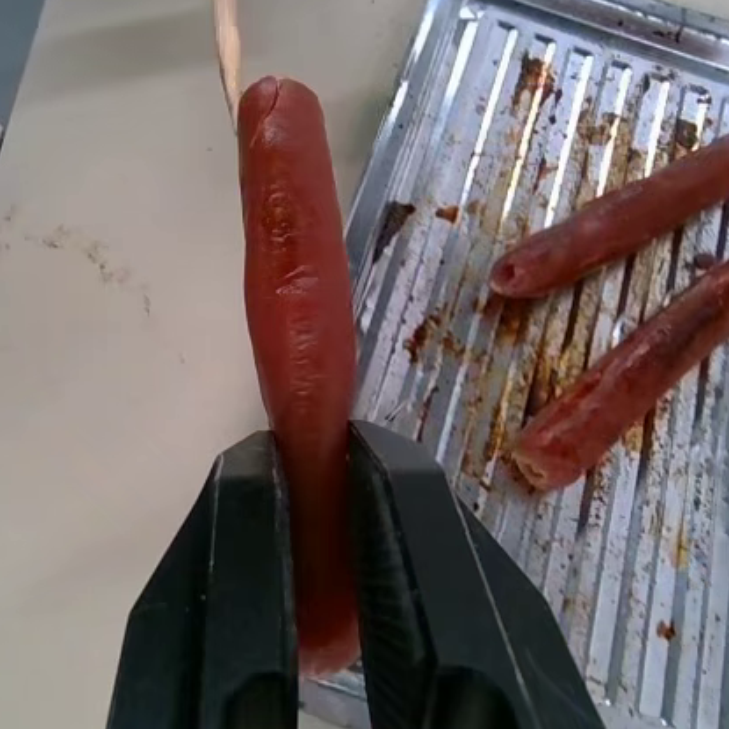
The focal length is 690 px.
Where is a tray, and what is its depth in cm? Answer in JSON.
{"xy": [554, 85], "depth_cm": 21.4}
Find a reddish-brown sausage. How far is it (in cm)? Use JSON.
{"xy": [295, 278], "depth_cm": 9.4}
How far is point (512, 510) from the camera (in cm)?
17.4
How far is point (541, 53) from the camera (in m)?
0.217
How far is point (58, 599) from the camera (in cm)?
15.9
